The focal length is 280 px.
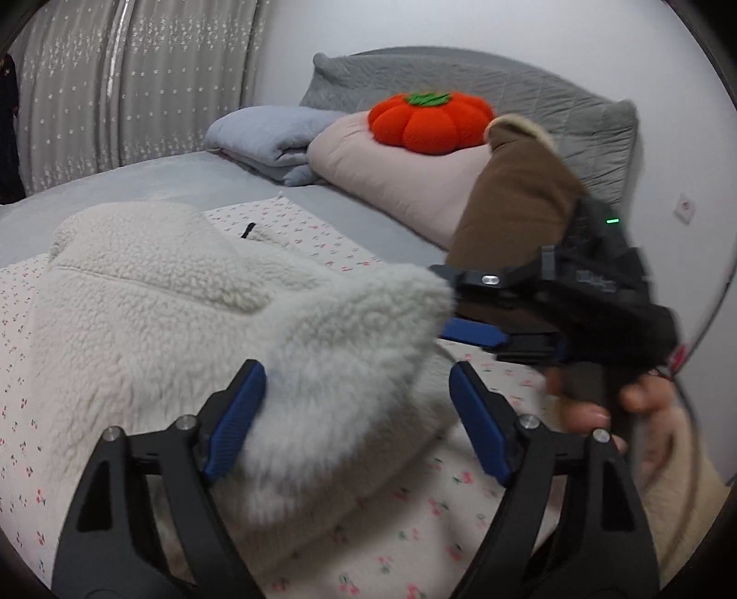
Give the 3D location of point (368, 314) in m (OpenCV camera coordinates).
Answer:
(0.005, 0.010, 0.118)

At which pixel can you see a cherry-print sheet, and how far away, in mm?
(424,520), 133 mm

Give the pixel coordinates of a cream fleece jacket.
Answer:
(184, 314)

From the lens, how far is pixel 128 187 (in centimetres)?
63.0

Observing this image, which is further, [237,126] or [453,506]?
[237,126]

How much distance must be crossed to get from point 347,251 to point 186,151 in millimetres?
2254

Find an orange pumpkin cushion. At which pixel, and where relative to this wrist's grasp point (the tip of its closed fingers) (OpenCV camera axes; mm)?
[428,121], offset (182, -459, 466)

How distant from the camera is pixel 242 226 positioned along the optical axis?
18.06 inches

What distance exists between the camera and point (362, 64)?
45.42 inches

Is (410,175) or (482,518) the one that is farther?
(410,175)

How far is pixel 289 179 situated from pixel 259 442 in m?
0.761

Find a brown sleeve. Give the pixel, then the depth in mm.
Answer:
(516, 207), 370 mm

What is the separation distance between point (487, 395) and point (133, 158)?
2473 millimetres

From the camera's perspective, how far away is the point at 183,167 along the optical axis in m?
0.862

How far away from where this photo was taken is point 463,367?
10.6cm

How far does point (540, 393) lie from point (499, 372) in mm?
57

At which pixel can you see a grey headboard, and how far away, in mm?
[529,96], 706 mm

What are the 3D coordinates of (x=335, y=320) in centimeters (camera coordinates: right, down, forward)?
(-0.9, 1.2, 11.9)

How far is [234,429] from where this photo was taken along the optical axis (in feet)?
0.261

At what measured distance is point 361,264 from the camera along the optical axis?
1.331ft

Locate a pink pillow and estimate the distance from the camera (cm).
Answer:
[406,174], 59.6 cm

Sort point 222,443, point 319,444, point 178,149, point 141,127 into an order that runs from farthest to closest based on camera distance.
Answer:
point 178,149 > point 141,127 > point 319,444 > point 222,443

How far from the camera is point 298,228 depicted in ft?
1.577
